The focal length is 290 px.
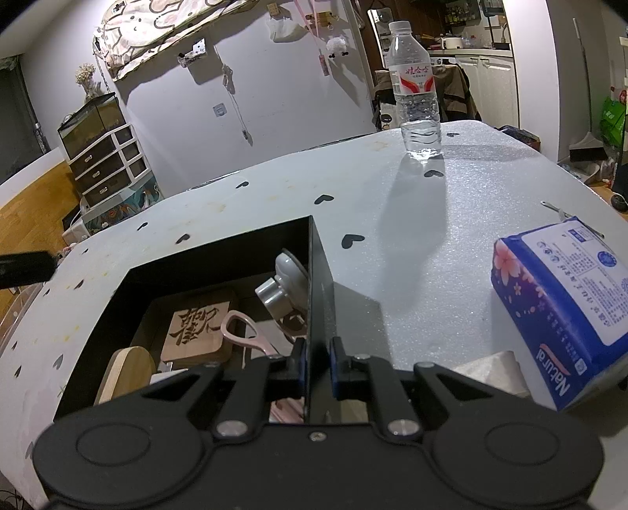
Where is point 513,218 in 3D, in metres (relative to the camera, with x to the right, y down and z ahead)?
(0.199, -0.056, 0.251)

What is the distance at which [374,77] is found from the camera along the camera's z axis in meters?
1.03

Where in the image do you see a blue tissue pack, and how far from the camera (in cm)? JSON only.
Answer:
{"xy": [565, 306], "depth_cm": 11.3}

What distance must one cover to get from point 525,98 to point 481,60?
22.05 inches

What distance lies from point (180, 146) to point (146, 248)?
3.240 feet

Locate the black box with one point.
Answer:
(320, 275)

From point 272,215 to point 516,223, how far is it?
301mm

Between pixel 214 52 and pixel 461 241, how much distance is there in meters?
1.25

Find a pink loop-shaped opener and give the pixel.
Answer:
(243, 337)

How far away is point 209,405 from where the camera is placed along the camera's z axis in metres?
0.07

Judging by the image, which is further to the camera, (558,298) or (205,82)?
(205,82)

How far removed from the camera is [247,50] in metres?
0.93

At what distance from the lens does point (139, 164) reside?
1137mm

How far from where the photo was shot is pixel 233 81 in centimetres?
101.7

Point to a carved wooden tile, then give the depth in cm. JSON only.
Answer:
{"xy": [199, 328], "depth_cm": 22.2}

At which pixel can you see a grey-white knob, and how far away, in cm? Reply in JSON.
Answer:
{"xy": [285, 286], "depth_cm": 19.9}

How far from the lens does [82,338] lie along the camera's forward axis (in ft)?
0.99

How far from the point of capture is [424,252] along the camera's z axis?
0.824 feet

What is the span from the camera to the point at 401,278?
23.5 centimetres

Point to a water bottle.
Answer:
[414,90]

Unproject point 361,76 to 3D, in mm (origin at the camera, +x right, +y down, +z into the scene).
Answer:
(174, -825, 1026)

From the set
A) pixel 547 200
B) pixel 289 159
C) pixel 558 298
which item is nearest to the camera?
pixel 558 298

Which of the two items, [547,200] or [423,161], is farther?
[423,161]
